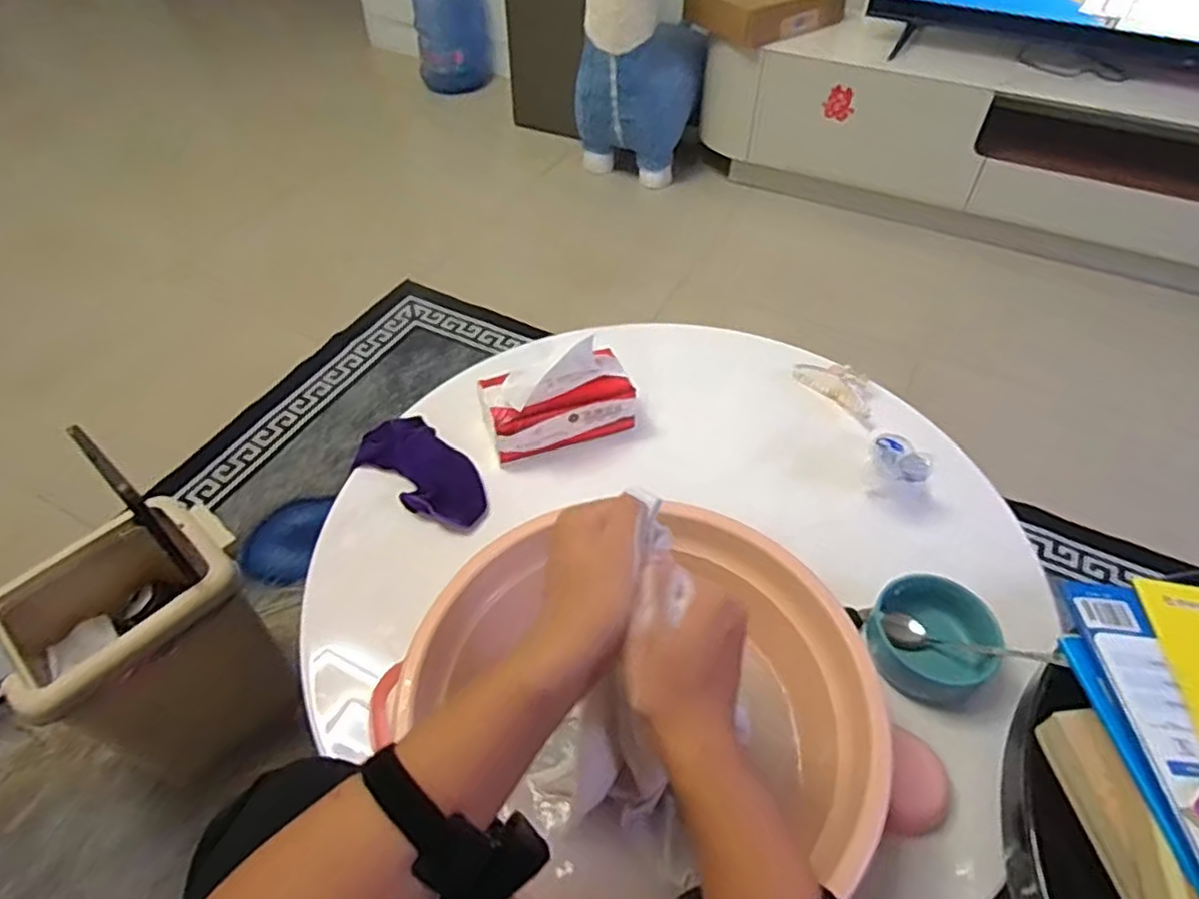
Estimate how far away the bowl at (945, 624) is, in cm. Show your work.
Edge pixels: (865, 639), (1004, 639)
Real size ≈ 13.3 cm
Apparent size = 1004 - 865 = 139 px
Focal length ≈ 700 px
Depth = focal length · real size / apparent size = 700 · 13.3 / 139 = 67.0 cm
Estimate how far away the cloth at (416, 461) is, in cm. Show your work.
Edge pixels: (368, 432), (485, 514)
Real size ≈ 17.0 cm
Apparent size = √((485 - 368)² + (514 - 432)²) = 143 px
Depth = focal length · real size / apparent size = 700 · 17.0 / 143 = 83.2 cm
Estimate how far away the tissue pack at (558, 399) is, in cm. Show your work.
Edge pixels: (488, 428), (630, 378)
Real size ≈ 18.1 cm
Apparent size = √((630 - 488)² + (428 - 378)²) = 151 px
Depth = focal length · real size / apparent size = 700 · 18.1 / 151 = 83.9 cm
